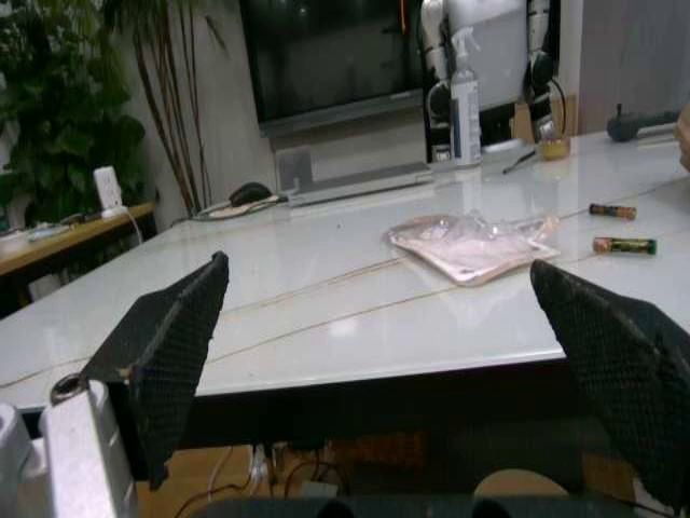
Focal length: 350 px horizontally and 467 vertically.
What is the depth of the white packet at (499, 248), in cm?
35.0
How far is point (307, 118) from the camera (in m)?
2.38
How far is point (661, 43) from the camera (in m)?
1.48
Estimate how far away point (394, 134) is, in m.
2.49
